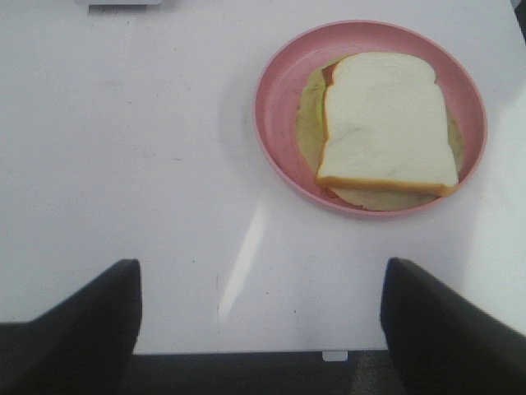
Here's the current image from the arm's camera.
Sideways distance, fingertips to the round pink plate located at (279,108) (cm)? Format: JSON Count left as positive.
Answer: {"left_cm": -2.2}
How far forward of the tool tip is the sandwich located at (385,123), along the tool axis (cm)? Format: JSON
Answer: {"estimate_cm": 23.1}
Distance the end effector must still advance to come level with the round pink plate located at (279,108) (cm)? Format: JSON
Answer: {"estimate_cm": 29.7}
